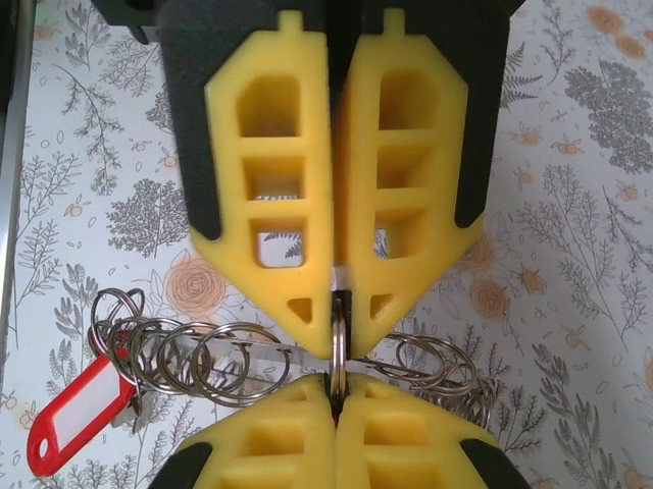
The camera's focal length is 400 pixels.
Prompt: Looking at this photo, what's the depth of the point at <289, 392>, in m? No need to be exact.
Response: 0.08 m

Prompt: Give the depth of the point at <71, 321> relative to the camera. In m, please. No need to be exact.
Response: 0.25 m

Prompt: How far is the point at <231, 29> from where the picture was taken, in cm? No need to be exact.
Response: 6 cm

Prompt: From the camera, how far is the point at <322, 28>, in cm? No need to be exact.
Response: 6 cm

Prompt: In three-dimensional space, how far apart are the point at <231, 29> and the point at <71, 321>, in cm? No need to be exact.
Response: 25 cm

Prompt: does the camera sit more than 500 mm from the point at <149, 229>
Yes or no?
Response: No

